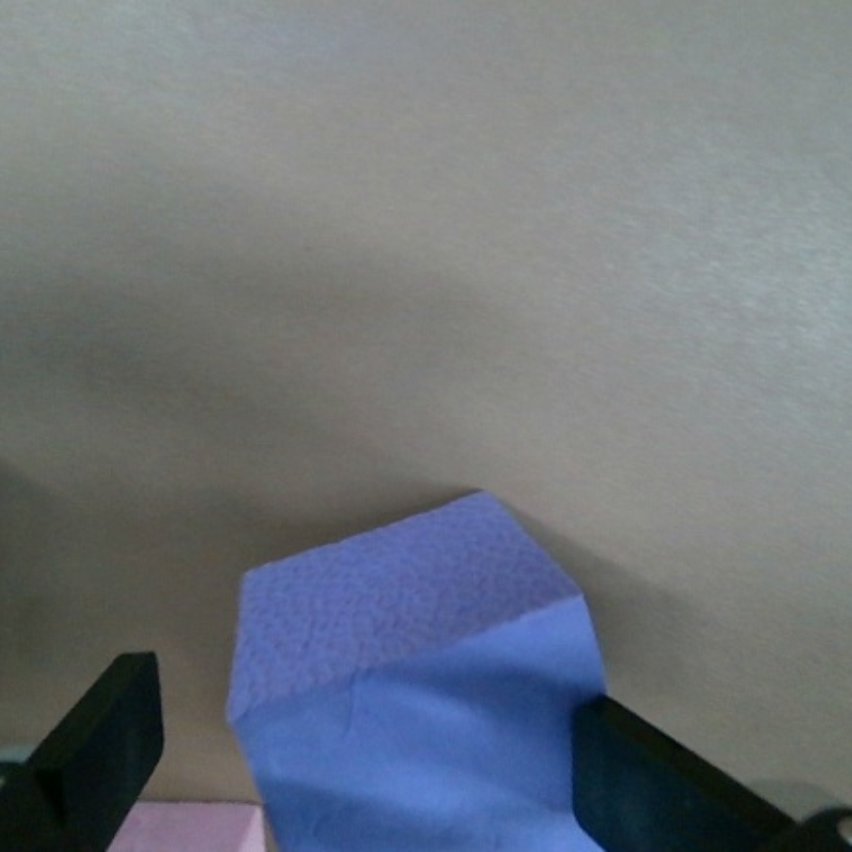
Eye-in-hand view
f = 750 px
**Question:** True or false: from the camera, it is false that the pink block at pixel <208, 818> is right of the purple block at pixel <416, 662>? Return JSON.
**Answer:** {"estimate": "true"}

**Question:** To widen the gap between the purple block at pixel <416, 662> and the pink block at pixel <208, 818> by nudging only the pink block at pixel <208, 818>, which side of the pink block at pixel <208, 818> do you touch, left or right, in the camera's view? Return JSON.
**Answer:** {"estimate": "right"}

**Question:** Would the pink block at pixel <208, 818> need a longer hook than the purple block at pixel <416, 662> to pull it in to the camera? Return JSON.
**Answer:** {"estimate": "yes"}

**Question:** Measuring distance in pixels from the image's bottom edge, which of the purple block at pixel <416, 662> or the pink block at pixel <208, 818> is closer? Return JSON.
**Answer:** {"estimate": "the pink block"}

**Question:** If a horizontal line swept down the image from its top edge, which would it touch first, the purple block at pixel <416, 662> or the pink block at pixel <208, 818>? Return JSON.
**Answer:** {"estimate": "the purple block"}

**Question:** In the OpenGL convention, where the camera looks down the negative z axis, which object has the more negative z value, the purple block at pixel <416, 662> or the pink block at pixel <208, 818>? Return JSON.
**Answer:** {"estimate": "the pink block"}

